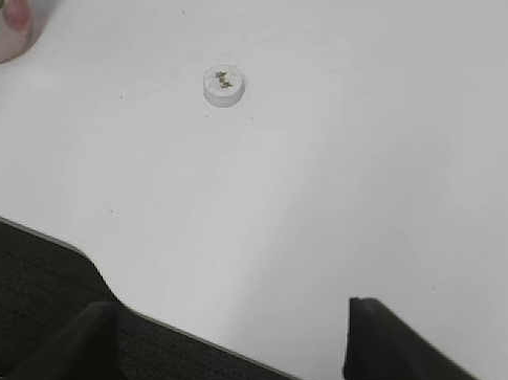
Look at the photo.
1. Need depth of the cap from the camera. Round it.
About 0.37 metres.
2. For a two-finger grasp, how wide is the cap? Round it.
roughly 0.03 metres
